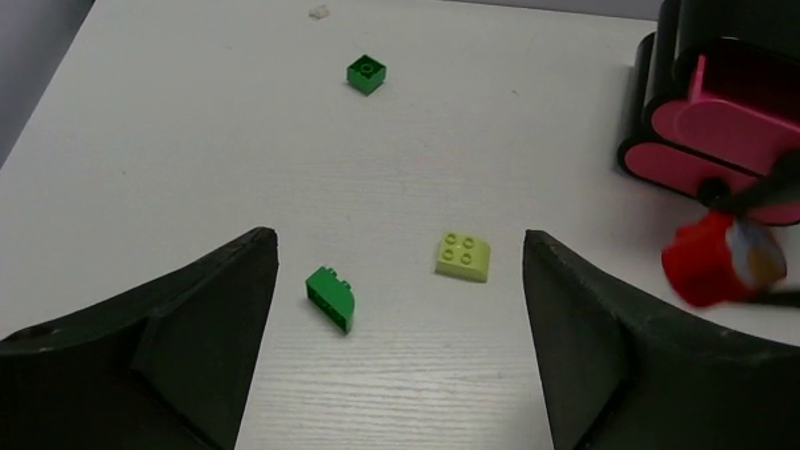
To head to the pink drawers near (746, 108), should the lime-yellow block near (462, 256) move down or up in the image? Answer in JSON.

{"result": "up"}

If the lime-yellow block near (462, 256) were picked up and set down at the pink drawers near (746, 108), which way would it have moved across the image: left or right? Answer in JSON.

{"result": "right"}

Moving forward 100mm, would the gripper's fingertips stop short of the pink drawers near (746, 108)? Answer in JSON.

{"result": true}

